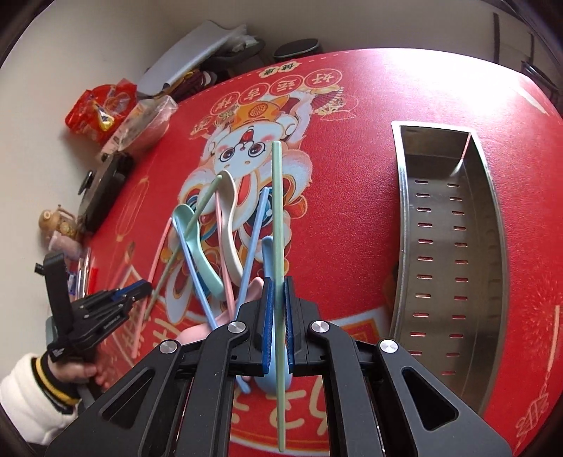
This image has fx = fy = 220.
the perforated stainless steel utensil tray near <454, 246>/the light blue chopstick near <255, 239> farther from lens	the light blue chopstick
depth of the red printed tabletop near <352, 183>	21 cm
the beige plastic spoon near <230, 218> observed depth	23 cm
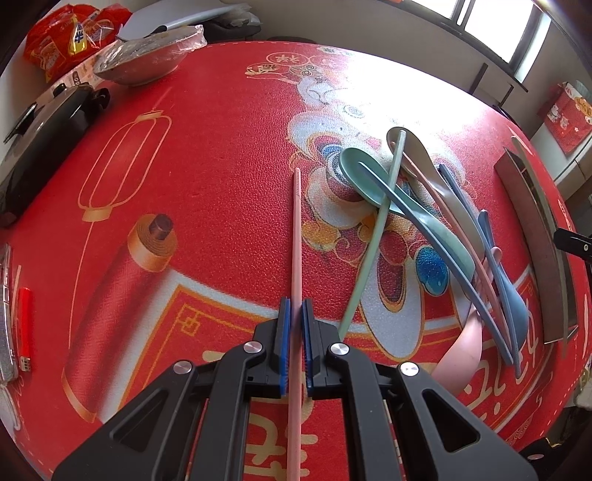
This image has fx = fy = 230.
point <292, 58>/the long pink plastic chopstick near <296, 237> farther from lens	point <292, 58>
depth of the mint green plastic spoon near <370, 181>	16 cm
point <487, 276> observed depth	14 cm
